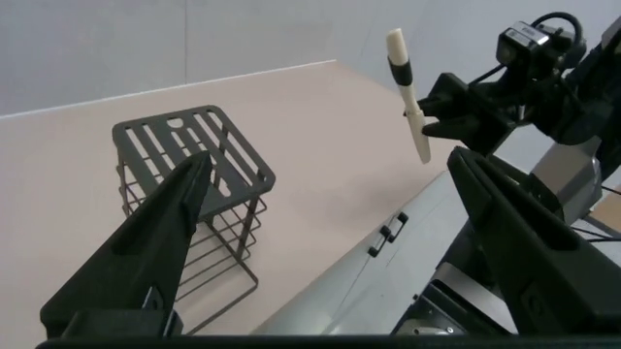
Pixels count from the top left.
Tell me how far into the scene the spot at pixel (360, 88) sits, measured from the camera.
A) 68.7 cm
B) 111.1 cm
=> B) 111.1 cm
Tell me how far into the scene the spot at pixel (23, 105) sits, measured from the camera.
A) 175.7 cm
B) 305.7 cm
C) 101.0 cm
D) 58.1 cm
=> D) 58.1 cm
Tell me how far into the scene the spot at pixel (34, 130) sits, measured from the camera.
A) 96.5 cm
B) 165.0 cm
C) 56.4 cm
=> C) 56.4 cm
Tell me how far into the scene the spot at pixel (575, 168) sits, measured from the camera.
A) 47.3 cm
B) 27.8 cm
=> A) 47.3 cm
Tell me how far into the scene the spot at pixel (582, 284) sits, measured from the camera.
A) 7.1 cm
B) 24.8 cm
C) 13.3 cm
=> A) 7.1 cm
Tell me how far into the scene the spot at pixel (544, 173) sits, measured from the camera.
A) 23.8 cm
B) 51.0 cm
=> B) 51.0 cm
